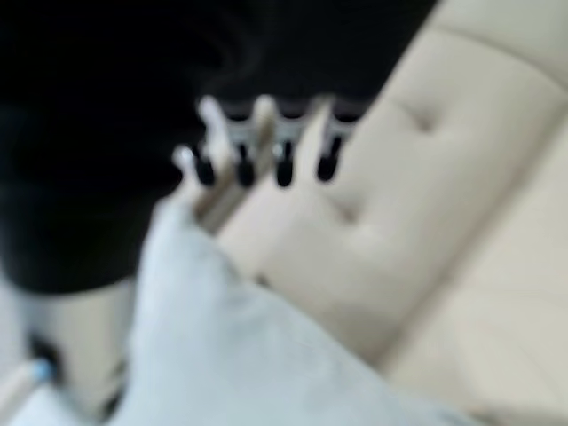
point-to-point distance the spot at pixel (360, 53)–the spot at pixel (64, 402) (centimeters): 17.8
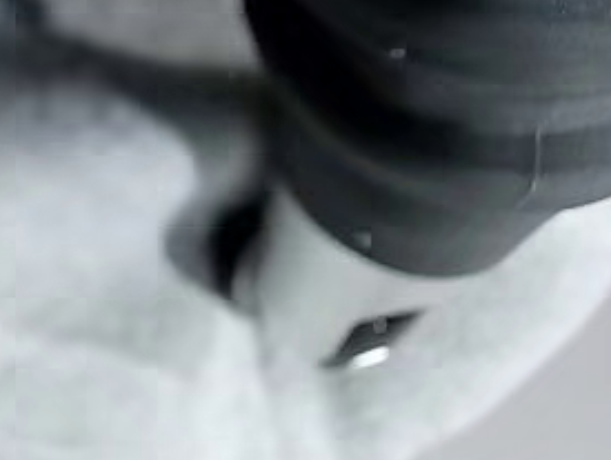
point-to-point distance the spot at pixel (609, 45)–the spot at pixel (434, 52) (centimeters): 1.7
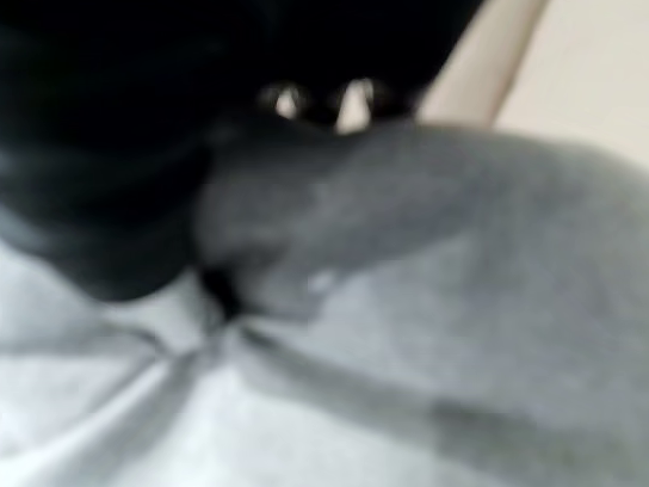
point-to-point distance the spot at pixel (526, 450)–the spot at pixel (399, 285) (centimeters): 4.2
